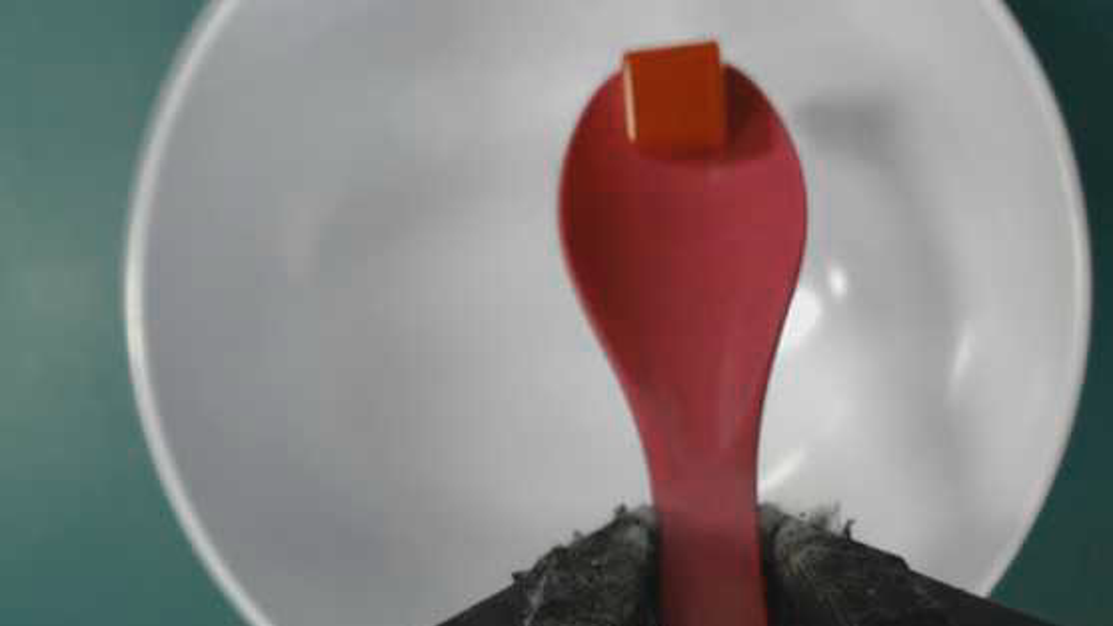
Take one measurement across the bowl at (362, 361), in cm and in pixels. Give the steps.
Physical size ≈ 15.2 cm
Opposite edges: (128, 342), (1088, 342)
Size in the image = 1088 - 128 = 960 px
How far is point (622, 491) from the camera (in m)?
0.26
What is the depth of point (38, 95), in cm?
28.4
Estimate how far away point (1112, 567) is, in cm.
25.9
